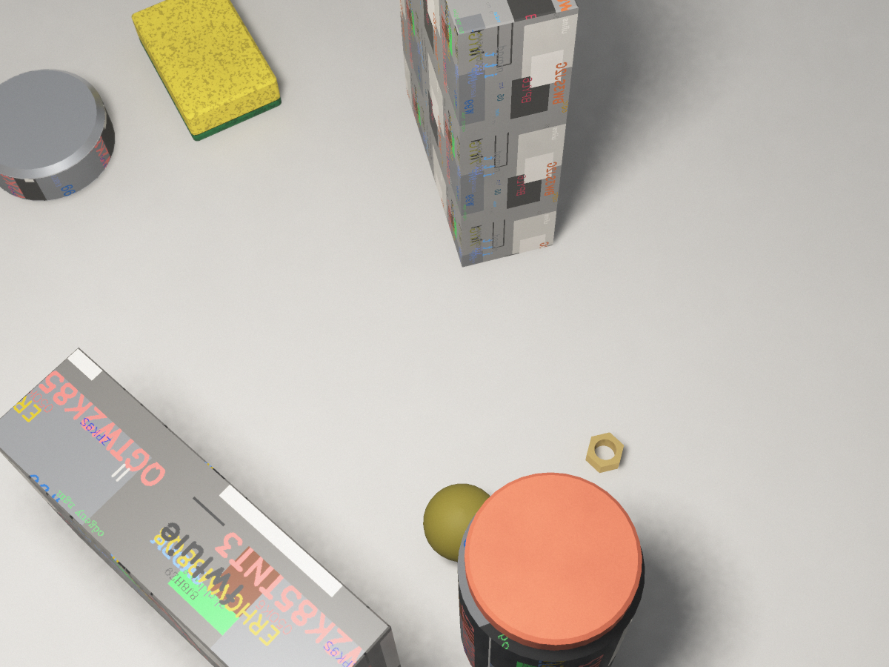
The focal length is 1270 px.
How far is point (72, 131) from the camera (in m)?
0.805
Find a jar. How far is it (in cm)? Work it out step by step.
Location: (548, 575)
Edge pixels: (458, 569), (644, 569)
Span in the image = 644 - 458 = 186 px
Real span ≈ 8.5 cm
Distance = focal length × real span / span in the image = 1270 × 8.5 / 186 = 58.0 cm
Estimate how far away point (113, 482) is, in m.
0.570
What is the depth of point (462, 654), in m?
0.690
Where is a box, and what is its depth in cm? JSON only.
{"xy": [492, 114], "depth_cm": 65.9}
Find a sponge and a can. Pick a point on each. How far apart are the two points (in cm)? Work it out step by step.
Sponge: pixel (207, 63), depth ≈ 83.6 cm
Can: pixel (52, 135), depth ≈ 80.5 cm
Offset in the image plane ≈ 10.6 cm
Depth offset = 83.6 - 80.5 = 3.1 cm
Total distance = √(offset in the image plane² + depth offset²) = √(10.6² + 3.1²) = 11.0 cm
